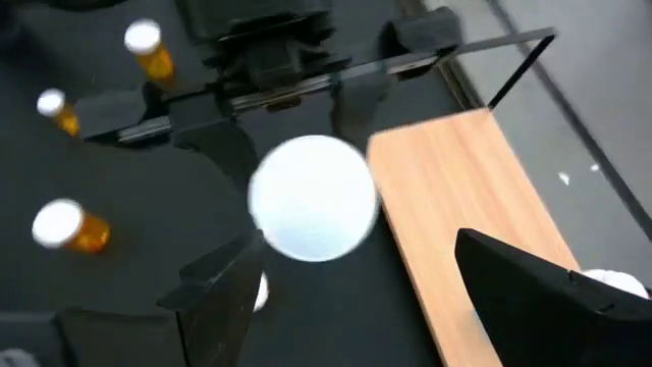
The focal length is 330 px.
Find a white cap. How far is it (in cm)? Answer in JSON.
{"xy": [59, 217], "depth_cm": 34.7}
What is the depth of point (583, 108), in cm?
165.2
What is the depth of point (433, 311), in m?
0.353
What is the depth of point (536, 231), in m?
0.395
